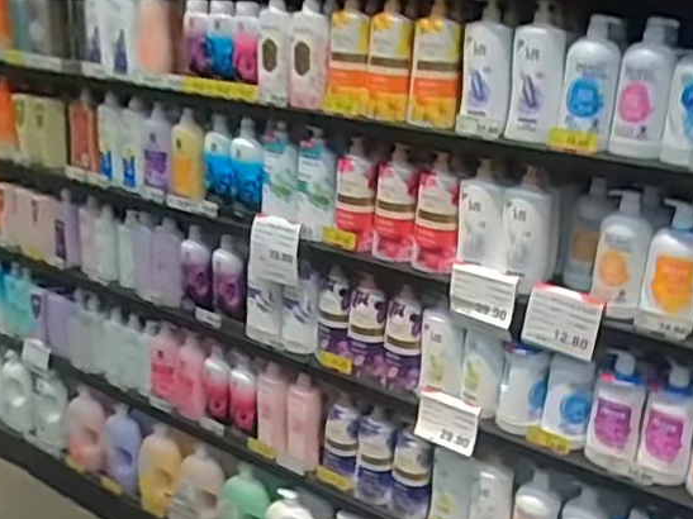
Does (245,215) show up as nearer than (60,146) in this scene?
Yes

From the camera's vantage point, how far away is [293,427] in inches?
84.45

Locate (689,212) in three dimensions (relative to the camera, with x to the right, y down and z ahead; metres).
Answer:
(0.655, -0.091, 1.344)

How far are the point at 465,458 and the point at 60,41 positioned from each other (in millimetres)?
1926

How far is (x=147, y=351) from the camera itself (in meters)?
2.677

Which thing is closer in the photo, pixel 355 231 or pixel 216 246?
pixel 355 231

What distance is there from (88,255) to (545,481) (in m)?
1.781

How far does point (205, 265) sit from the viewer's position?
2.286m

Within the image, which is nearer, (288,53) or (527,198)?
(527,198)

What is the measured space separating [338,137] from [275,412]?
2.988 ft

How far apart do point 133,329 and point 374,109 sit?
149.6cm

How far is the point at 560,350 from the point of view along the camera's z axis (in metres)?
1.524

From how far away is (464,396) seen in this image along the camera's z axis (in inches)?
68.04

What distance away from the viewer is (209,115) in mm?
2182

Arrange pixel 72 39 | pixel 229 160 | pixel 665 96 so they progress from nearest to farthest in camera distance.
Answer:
1. pixel 665 96
2. pixel 229 160
3. pixel 72 39

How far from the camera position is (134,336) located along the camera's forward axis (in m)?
2.772

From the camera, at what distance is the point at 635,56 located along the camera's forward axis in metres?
1.312

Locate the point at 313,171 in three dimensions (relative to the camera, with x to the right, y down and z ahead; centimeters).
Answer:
(-8.1, -22.2, 186.1)

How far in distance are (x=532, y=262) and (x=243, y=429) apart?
1.211 metres

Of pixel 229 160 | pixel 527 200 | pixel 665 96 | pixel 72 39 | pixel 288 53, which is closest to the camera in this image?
pixel 665 96

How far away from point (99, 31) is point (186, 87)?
1.251 feet

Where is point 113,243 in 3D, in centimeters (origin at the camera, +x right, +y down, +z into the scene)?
(-80.0, -5.5, 262.0)

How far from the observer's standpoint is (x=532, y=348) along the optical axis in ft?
5.213
